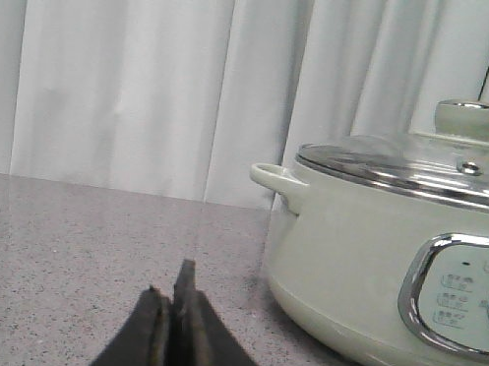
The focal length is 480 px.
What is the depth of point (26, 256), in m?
0.465
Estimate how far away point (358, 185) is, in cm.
31.8
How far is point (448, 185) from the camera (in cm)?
29.0
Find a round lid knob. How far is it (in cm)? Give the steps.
Location: (464, 118)
Opposite edges: (462, 137), (465, 101)
Size in pixels = √((465 − 462)² + (137 − 101)²) = 36 px
Physical size ≈ 2.7 cm
Distance = focal length × physical size ÷ size in pixels = 480 × 2.7 ÷ 36 = 36.0 cm
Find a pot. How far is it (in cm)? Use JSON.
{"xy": [379, 268], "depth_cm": 30.8}
